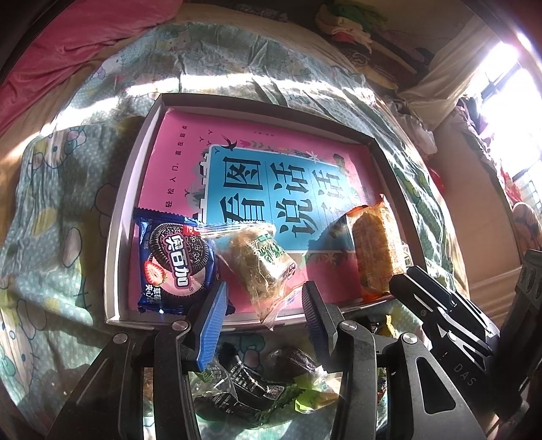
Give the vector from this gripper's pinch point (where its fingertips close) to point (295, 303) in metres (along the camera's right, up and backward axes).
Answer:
(0.023, -0.022, -0.027)

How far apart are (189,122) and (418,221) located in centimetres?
34.4

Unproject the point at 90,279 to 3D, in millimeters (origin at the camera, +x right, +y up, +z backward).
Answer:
(-125, -33, -107)

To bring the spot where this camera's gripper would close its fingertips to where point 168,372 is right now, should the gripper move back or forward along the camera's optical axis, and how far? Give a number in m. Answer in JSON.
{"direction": "back", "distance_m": 0.081}

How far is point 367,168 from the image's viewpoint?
260mm

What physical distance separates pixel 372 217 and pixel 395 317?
0.12 metres

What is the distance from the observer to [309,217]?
196 millimetres

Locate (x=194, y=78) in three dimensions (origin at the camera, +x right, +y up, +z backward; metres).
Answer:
(-0.108, 0.231, -0.237)

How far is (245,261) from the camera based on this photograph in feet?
0.42

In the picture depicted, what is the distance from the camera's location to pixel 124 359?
0.05 metres

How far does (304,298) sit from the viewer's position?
10.5 centimetres

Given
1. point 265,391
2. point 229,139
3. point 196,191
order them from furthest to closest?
point 229,139
point 196,191
point 265,391

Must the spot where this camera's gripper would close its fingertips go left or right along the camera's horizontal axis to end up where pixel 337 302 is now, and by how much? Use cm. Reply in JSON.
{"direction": "right", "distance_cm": 6.3}

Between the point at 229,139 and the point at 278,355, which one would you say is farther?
the point at 229,139

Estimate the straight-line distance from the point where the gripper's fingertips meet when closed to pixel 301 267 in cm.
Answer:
5.2

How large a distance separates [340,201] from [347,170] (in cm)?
5.7

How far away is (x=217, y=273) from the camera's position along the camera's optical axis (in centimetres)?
14.2

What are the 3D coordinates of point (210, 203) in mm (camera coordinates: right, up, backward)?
(-47, 24, -171)

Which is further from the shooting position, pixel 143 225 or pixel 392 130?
pixel 392 130

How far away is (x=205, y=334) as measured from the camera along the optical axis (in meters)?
0.07

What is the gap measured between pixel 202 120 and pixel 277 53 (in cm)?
32.2

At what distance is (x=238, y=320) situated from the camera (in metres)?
0.14

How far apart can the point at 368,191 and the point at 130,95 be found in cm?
33.6

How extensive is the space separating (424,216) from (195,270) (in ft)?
1.17

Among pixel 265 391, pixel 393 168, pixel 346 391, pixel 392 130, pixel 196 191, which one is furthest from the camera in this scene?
pixel 392 130

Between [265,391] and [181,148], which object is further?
[181,148]

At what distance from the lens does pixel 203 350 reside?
6.7 centimetres
